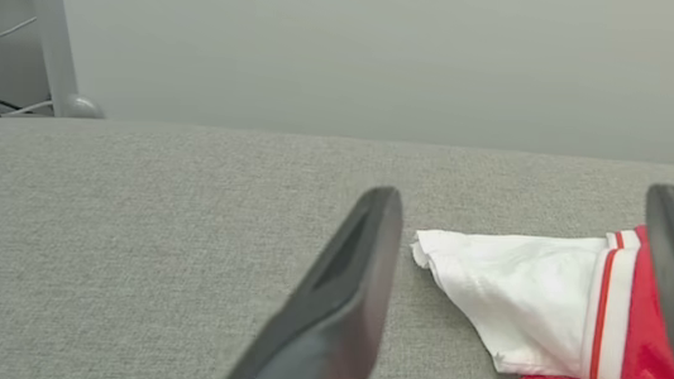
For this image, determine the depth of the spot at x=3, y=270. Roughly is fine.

About 341 millimeters.

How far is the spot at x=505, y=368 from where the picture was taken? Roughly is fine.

About 270 millimeters.

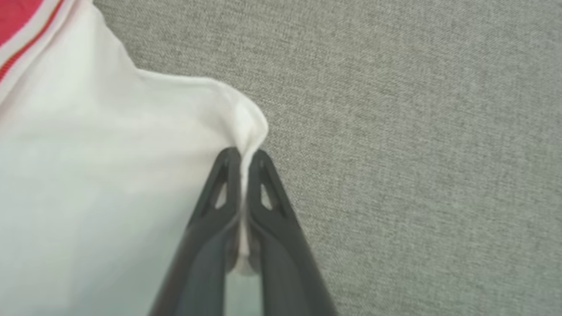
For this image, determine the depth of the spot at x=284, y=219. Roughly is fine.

About 82 millimeters.

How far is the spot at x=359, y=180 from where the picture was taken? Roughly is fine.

About 151 millimeters.

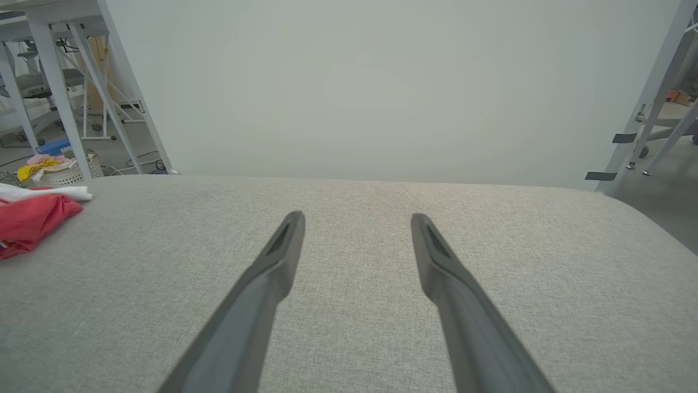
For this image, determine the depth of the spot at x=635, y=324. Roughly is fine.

About 220 millimeters.

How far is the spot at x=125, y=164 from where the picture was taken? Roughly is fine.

About 1547 millimeters.

